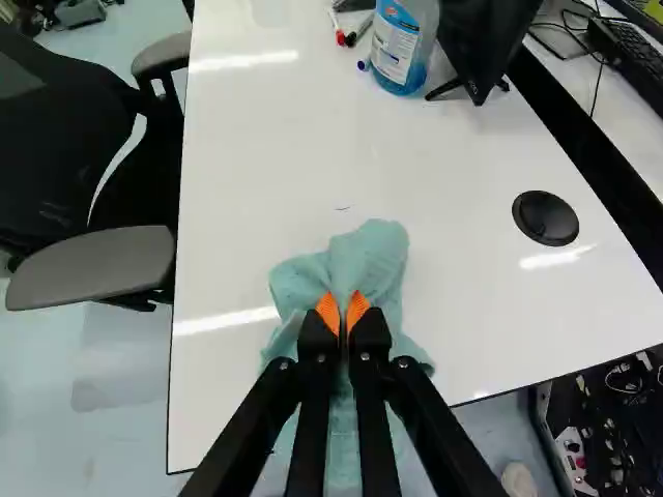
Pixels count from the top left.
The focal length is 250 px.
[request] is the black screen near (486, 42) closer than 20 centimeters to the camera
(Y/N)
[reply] N
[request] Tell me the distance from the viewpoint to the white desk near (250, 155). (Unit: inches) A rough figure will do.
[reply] 15 inches
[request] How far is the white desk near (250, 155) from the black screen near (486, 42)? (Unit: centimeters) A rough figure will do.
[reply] 36 centimeters
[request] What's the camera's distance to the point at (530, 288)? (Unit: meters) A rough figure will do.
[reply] 0.29 meters
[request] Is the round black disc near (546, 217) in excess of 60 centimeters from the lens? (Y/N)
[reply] N
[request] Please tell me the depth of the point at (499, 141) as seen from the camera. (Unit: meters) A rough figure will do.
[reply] 0.39 meters
